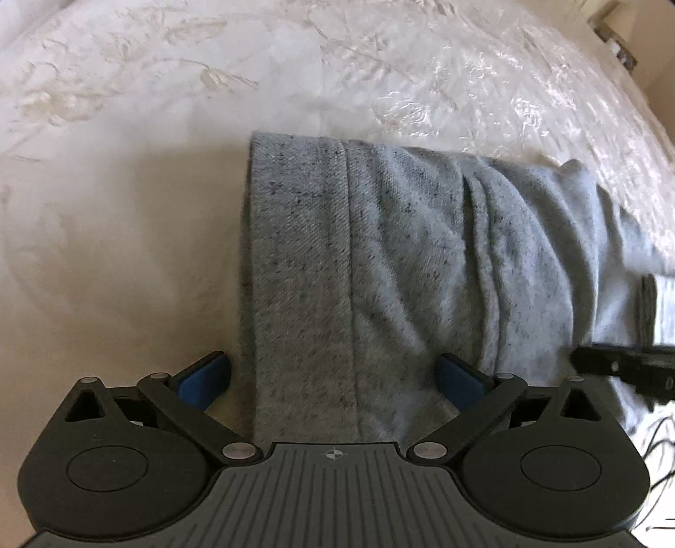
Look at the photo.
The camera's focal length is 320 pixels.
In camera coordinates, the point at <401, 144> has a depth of 19.3 centimeters.
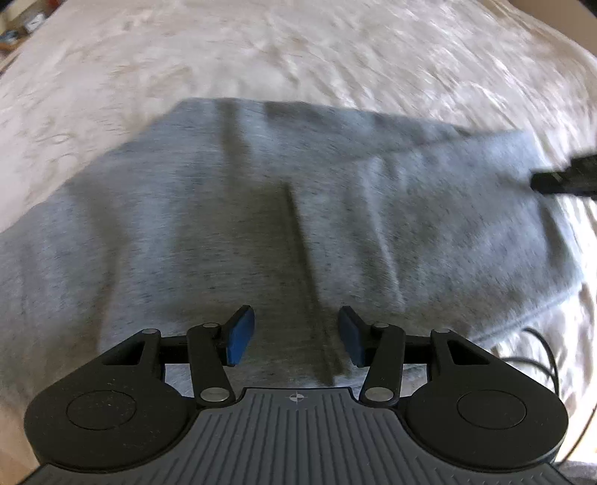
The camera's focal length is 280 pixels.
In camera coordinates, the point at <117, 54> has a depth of 25.7 centimeters.
